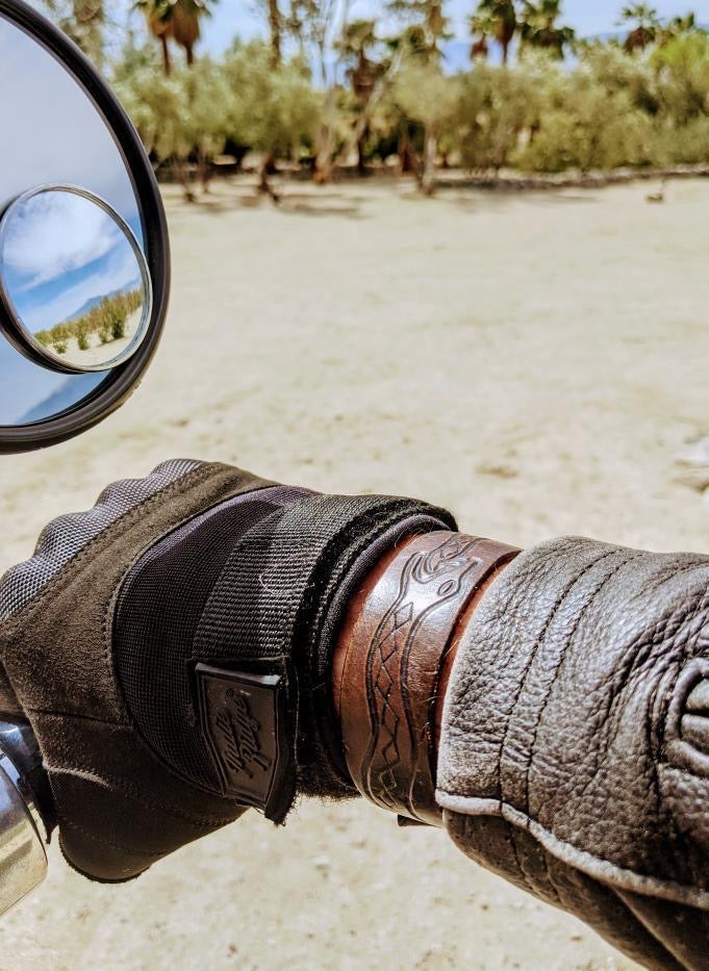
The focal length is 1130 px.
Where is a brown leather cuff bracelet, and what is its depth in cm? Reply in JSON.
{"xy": [406, 665], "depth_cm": 27.2}
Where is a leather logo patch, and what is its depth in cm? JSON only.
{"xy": [242, 730], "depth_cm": 28.2}
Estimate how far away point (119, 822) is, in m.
0.309
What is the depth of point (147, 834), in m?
0.312
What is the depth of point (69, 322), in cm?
29.3
